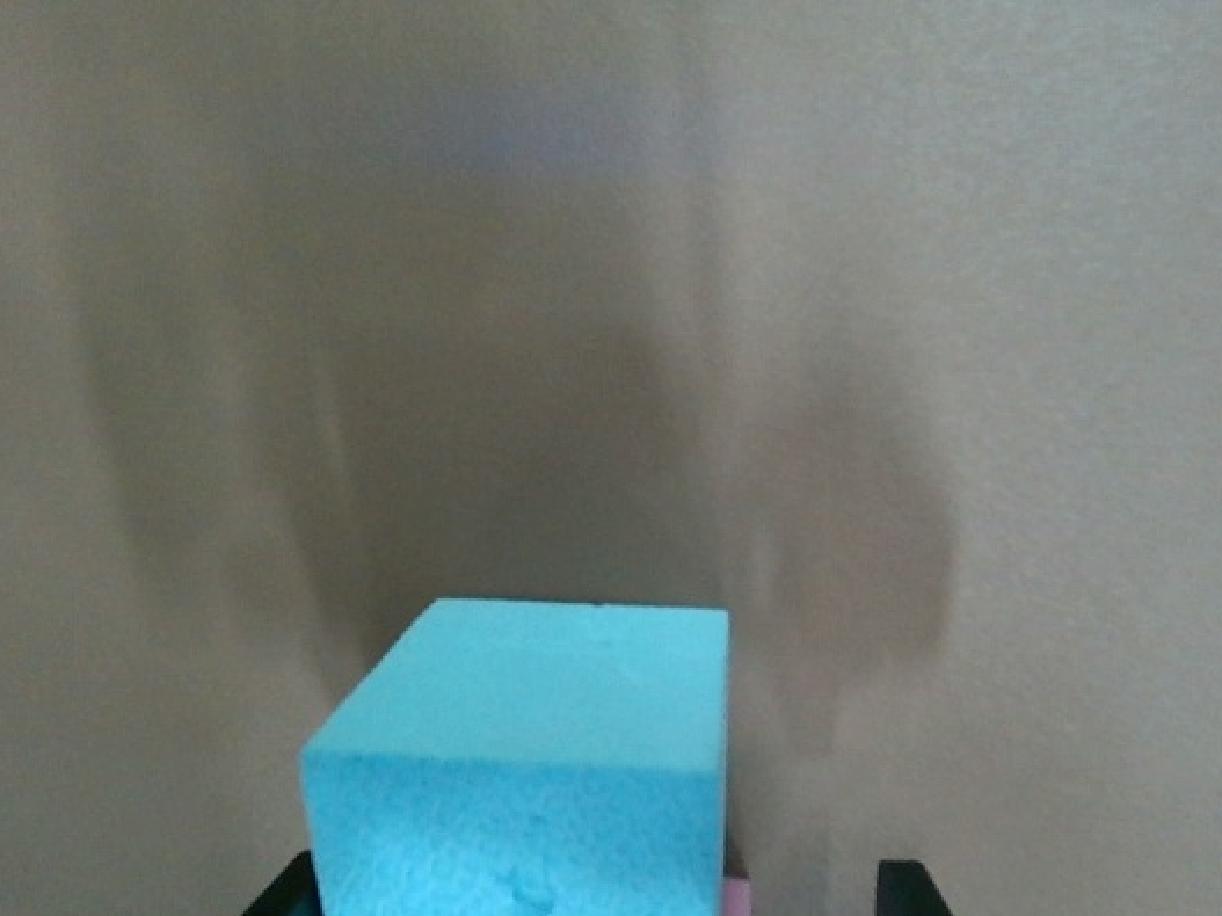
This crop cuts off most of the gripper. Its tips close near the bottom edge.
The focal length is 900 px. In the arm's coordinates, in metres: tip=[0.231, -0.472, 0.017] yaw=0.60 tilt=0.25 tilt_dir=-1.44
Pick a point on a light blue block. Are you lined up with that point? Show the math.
Light blue block: pixel (529, 856)
Going straight down, the gripper lands at: (614, 906)
Gap right in the image ≈ -0.004 m
Gap up in the image ≈ 0.034 m
Image right, in the arm's axes = (cos(yaw), sin(yaw)) = (cos(0.60), sin(0.60)) = (0.825, 0.565)
Image up, in the arm's axes = (-sin(yaw), cos(yaw)) = (-0.565, 0.825)
Move = gap right × image right + gap up × image up = -0.004 × (0.825, 0.565) + 0.034 × (-0.565, 0.825) = (-0.023, 0.026) m
Goal = tip + move = (0.231, -0.472) + (-0.023, 0.026) = (0.208, -0.446) m
Distance to move = √((-0.023)² + 0.026²) = 0.035 m
Lined up (within 0.02 m)? 0.035 ≥ 0.02, so no
